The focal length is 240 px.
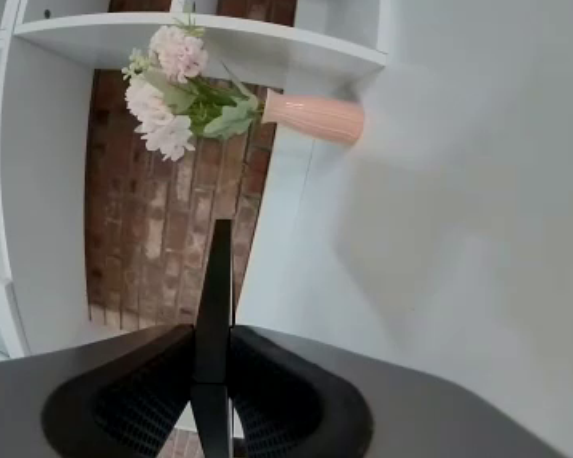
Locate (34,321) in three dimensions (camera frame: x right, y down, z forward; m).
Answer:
(-0.488, 0.207, 0.308)

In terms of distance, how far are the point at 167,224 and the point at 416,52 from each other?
601 millimetres

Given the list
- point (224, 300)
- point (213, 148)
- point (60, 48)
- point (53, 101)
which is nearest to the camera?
point (224, 300)

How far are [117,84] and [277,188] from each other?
1.547ft

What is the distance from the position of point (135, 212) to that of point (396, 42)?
2.081ft

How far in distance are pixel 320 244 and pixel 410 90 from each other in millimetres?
253

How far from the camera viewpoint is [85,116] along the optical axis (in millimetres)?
376

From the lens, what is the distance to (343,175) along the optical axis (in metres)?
0.366

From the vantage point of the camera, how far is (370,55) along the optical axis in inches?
10.17

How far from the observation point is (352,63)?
0.277m

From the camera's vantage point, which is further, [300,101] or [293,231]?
[293,231]

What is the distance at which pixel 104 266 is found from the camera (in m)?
0.577

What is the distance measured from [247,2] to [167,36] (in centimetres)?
44.0

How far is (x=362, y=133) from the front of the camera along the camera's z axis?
0.318 metres

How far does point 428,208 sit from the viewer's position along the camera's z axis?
8.25 inches

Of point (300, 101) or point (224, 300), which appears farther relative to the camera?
point (300, 101)

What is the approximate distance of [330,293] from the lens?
1.148 ft

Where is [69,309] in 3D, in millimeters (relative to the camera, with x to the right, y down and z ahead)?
(-530, 225, 444)

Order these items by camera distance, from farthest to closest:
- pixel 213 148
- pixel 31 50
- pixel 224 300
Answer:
pixel 213 148 > pixel 31 50 > pixel 224 300

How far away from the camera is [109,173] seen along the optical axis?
19.68 inches

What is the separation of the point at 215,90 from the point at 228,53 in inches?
3.96

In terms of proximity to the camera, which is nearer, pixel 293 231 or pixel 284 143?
pixel 284 143

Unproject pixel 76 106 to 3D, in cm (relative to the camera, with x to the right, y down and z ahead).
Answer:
(-41.3, -25.4, 33.4)
